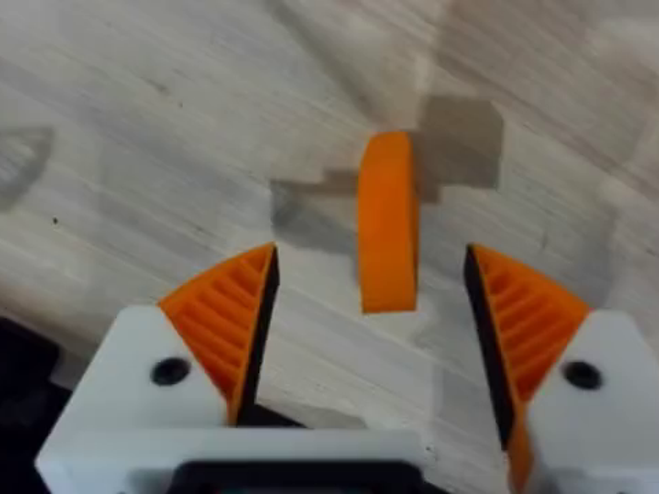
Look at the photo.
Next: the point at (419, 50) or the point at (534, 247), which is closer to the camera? The point at (419, 50).
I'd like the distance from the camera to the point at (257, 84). 23.4 cm.
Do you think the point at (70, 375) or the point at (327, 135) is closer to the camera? The point at (327, 135).
